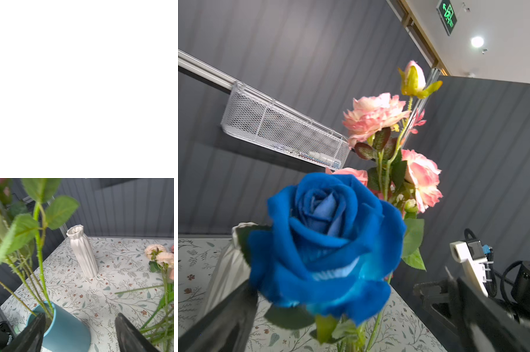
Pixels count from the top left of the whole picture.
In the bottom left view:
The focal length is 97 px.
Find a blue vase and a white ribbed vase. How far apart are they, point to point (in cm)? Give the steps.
Blue vase: pixel (67, 328), depth ≈ 21.7 cm
White ribbed vase: pixel (83, 253), depth ≈ 40.5 cm
Difference in the image plane ≈ 17.8 cm
Depth difference = 40.5 - 21.7 = 18.8 cm
Distance = √(difference in the image plane² + depth difference²) = √(17.8² + 18.8²) = 25.9 cm
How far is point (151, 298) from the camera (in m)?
0.346
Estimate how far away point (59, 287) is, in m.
0.533
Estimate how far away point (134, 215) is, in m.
0.545
